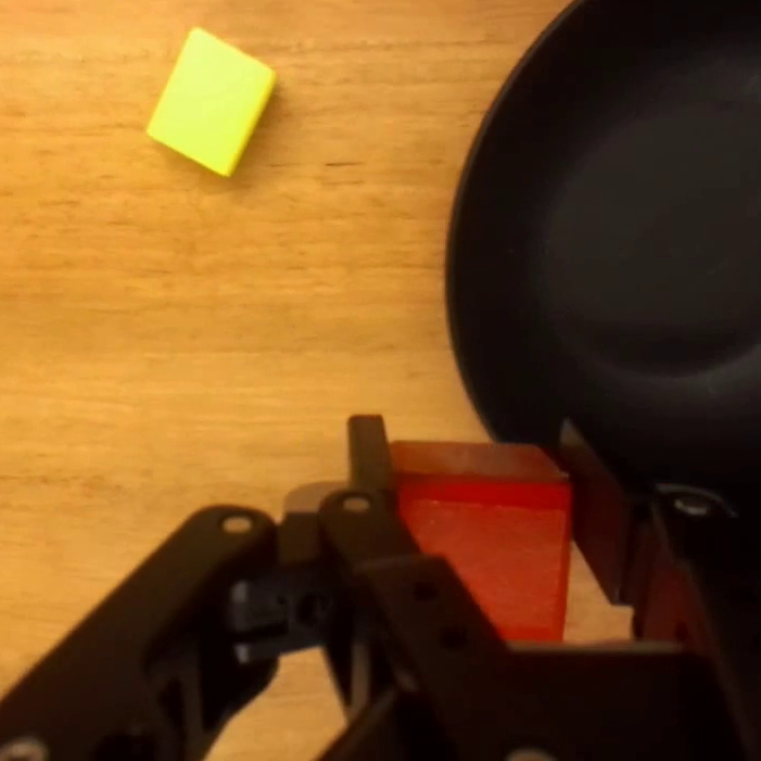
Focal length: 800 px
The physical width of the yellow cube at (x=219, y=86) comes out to 2.8 centimetres.
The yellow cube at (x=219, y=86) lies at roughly 23.5 centimetres from the camera.
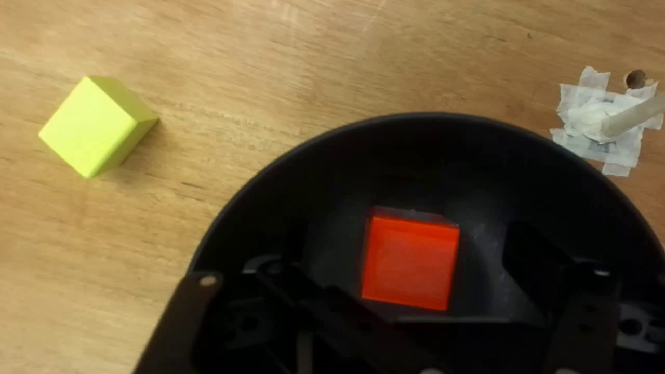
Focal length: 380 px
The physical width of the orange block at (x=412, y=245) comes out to 3.7 centimetres.
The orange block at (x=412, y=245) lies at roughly 15.9 centimetres from the camera.
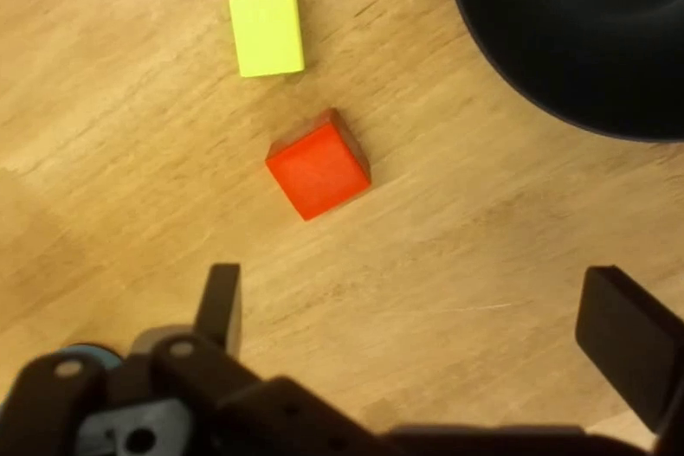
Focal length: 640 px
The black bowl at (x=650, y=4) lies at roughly 27.4 centimetres from the camera.
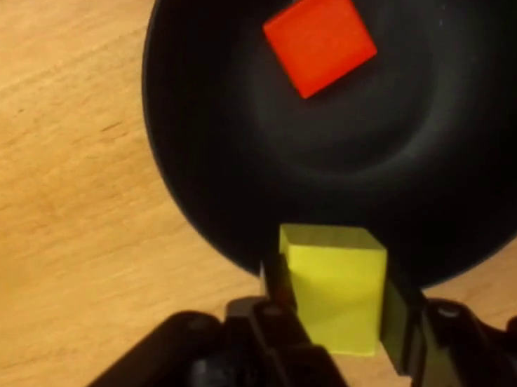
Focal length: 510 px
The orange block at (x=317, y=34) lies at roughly 22.1 centimetres from the camera.
